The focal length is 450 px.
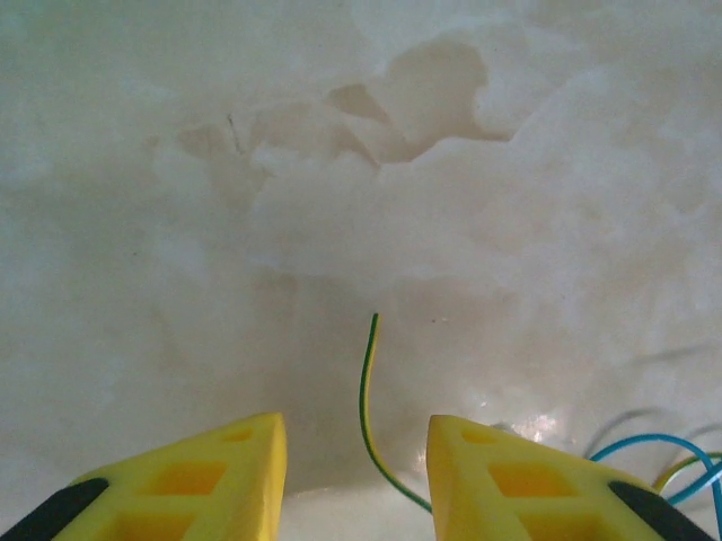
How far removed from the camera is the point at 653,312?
0.395 ft

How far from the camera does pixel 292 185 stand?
0.104 metres

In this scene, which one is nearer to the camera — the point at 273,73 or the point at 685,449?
the point at 273,73

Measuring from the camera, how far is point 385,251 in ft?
0.356

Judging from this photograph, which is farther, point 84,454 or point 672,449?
point 672,449

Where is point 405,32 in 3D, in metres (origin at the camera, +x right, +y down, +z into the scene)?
(0.013, -0.058, 0.106)

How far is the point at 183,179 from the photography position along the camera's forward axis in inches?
3.96

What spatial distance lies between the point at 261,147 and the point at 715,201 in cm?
12.3

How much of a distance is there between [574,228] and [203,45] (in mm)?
101

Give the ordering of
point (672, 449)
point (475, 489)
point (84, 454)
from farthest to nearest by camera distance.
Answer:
point (672, 449) > point (84, 454) > point (475, 489)

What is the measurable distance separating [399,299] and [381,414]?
2.9cm

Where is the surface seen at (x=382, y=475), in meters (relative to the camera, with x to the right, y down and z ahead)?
(0.007, 0.051, 0.112)

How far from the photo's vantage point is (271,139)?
10.3 centimetres

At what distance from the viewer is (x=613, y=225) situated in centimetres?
11.7

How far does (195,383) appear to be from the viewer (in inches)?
4.08

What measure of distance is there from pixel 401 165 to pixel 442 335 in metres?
0.043

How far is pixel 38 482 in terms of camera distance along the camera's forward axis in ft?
0.327
